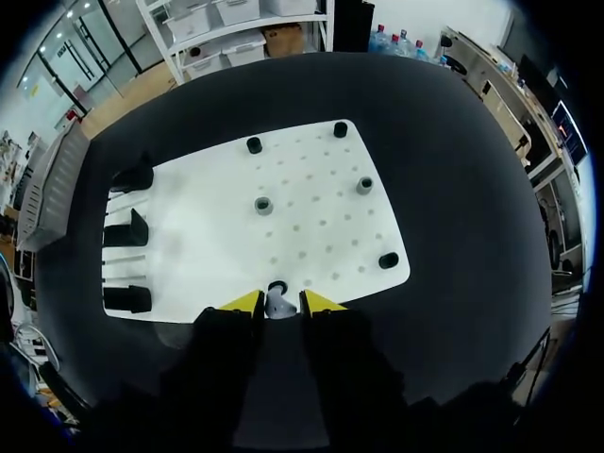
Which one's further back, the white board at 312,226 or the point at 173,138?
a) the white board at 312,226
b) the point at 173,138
b)
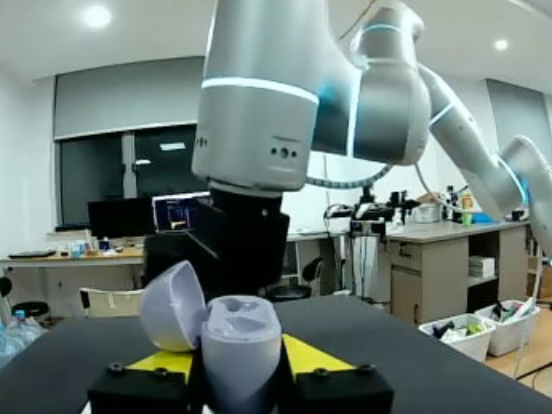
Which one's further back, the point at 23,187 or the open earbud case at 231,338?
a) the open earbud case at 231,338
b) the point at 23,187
b)
